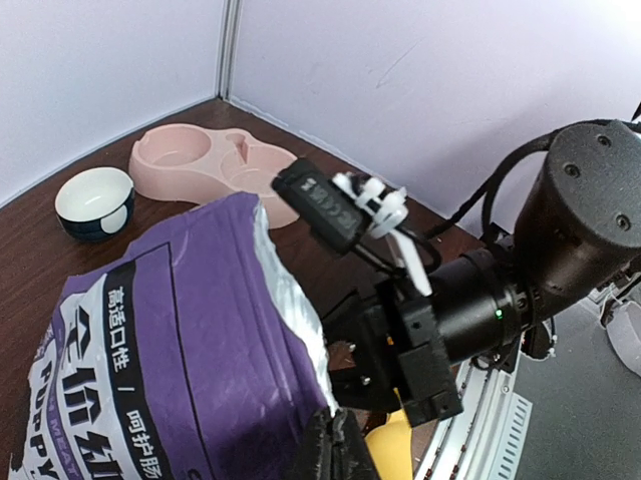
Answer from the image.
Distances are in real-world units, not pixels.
Question: how far between the point at x=129, y=346 and the point at x=167, y=457
No need to be exact. Write numbers in words.
Answer: Four centimetres

Question: Give the depth of the point at x=167, y=457 relative to the camera. No need to be exact. Write numbers in words.
Answer: Nine centimetres

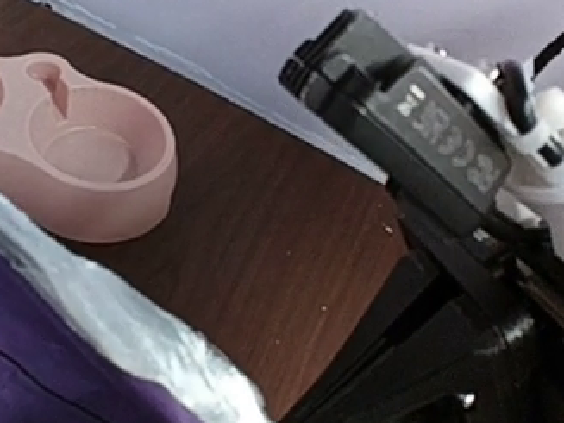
Question: how far between the point at x=345, y=323 and the point at x=28, y=97
No need to be exact. Write numbers in words.
Answer: Thirty-five centimetres

Question: Give the depth of the point at x=4, y=69 relative to the camera. No need to be exact. Write numbers in words.
Answer: Forty-eight centimetres

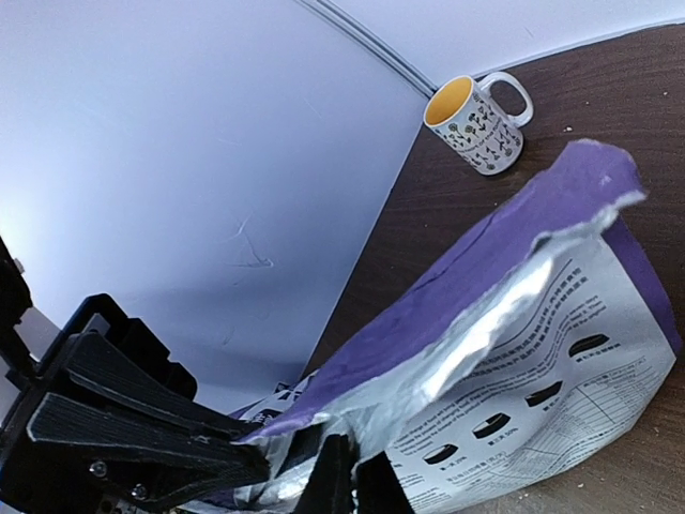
Question: how far between the point at x=534, y=434 and the point at x=245, y=15
No need to be exact. Write numbers in words.
Answer: Seventy-seven centimetres

Question: Give the depth of the point at x=245, y=15 relative to the camera. No need to be exact. Write numbers in words.
Answer: Fifty-nine centimetres

